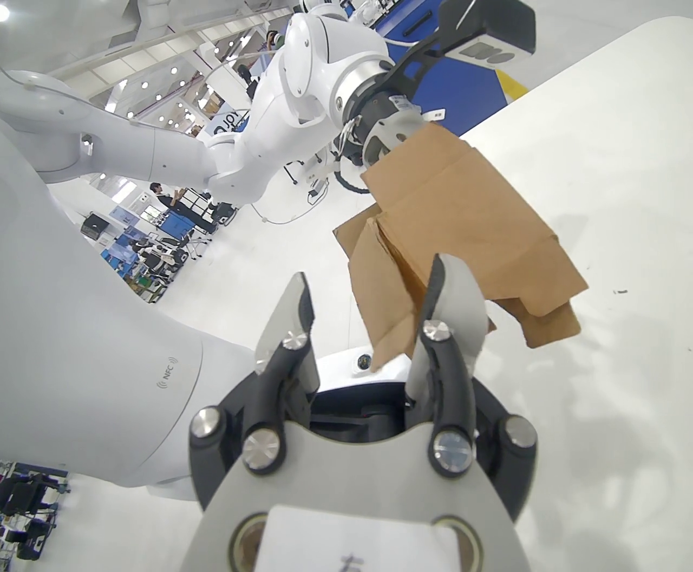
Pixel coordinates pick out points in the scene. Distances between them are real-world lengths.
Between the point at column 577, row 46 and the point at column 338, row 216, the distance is 1.99 m.
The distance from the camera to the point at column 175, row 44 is 4.33 m.
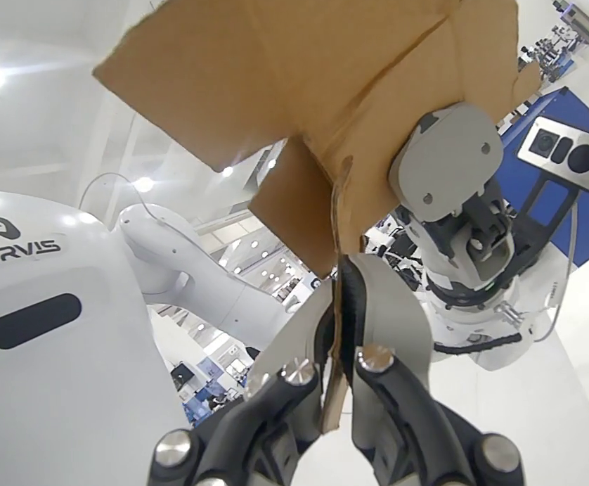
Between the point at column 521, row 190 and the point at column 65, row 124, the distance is 4.91 m.
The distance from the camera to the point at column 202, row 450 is 0.07 m.
